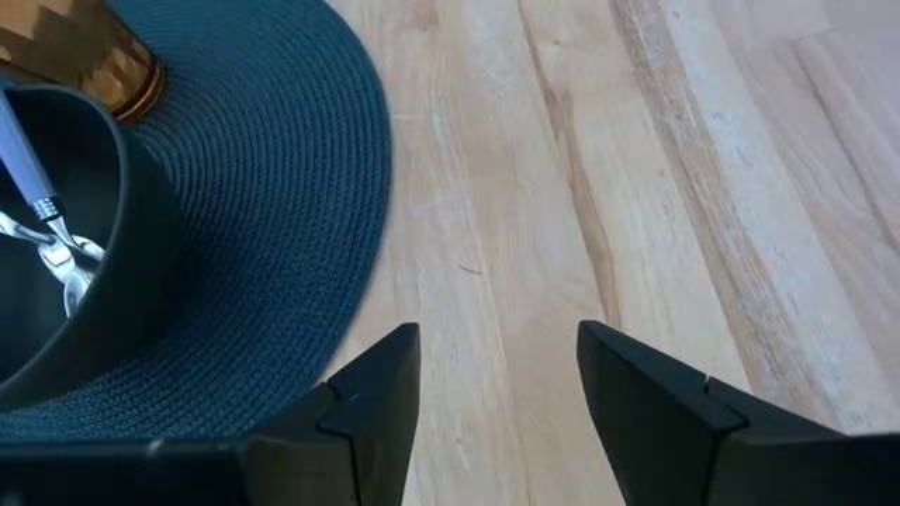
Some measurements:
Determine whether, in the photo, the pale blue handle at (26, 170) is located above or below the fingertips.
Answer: Above
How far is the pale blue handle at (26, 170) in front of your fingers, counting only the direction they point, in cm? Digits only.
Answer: 10.8
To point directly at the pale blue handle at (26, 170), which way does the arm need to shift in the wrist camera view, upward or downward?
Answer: up
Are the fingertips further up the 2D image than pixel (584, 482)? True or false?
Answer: True
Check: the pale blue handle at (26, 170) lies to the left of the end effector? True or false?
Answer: True
